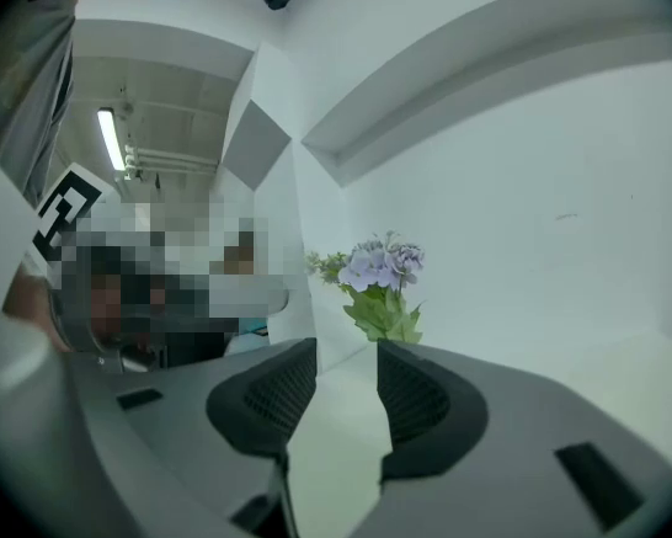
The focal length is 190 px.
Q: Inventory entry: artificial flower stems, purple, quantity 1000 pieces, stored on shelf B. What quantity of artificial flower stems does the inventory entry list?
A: The entry lists 1000 pieces.
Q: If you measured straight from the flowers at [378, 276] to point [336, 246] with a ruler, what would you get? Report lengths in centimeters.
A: approx 38.5 centimeters
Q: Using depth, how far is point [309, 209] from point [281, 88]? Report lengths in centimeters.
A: About 51.0 centimeters.
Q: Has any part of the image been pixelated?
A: Yes, an area on the left
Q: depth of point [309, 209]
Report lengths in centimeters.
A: The camera is 51.3 centimeters from point [309, 209].
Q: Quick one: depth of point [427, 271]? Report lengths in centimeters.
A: 43.4 centimeters from the camera.
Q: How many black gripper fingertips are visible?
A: There are two black gripper fingertips.
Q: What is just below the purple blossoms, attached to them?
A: Green leaves
